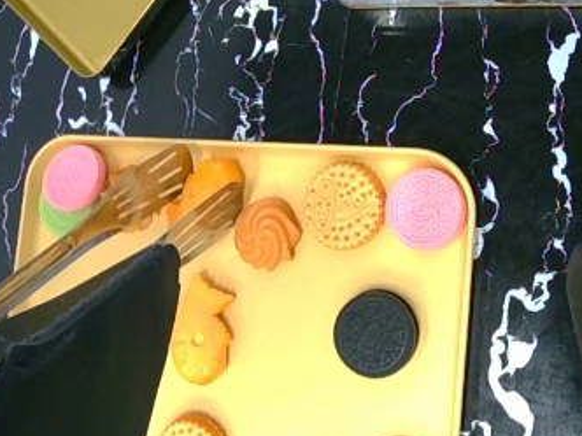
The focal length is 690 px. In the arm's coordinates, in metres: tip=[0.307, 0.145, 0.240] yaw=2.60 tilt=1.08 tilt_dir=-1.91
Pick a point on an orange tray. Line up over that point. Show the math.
Orange tray: pixel (288, 400)
Going straight down, the gripper lands at: (525, 277)
Gap right in the image ≈ -0.136 m
Gap up in the image ≈ -0.068 m
Image right, in the arm's axes = (cos(yaw), sin(yaw)) = (cos(2.60), sin(2.60)) = (-0.857, 0.516)
Image up, in the arm's axes = (-sin(yaw), cos(yaw)) = (-0.516, -0.857)
Move = gap right × image right + gap up × image up = -0.136 × (-0.857, 0.516) + (-0.068) × (-0.516, -0.857) = (0.152, -0.012) m
Goal = tip + move = (0.307, 0.145) + (0.152, -0.012) = (0.459, 0.133) m
Distance to move = √(0.152² + (-0.012)²) = 0.152 m
Lined up before the move (within 0.02 m)? 0.152 ≥ 0.02, so no
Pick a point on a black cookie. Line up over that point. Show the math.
Black cookie: pixel (377, 326)
Going straight down, the gripper lands at: (525, 277)
Gap right in the image ≈ -0.077 m
Gap up in the image ≈ -0.025 m
Image right, in the arm's axes = (cos(yaw), sin(yaw)) = (cos(2.60), sin(2.60)) = (-0.857, 0.516)
Image up, in the arm's axes = (-sin(yaw), cos(yaw)) = (-0.516, -0.857)
Move = gap right × image right + gap up × image up = -0.077 × (-0.857, 0.516) + (-0.025) × (-0.516, -0.857) = (0.079, -0.018) m
Goal = tip + move = (0.307, 0.145) + (0.079, -0.018) = (0.386, 0.127) m
Distance to move = √(0.079² + (-0.018)²) = 0.081 m
Lined up before the move (within 0.02 m)? 0.081 ≥ 0.02, so no
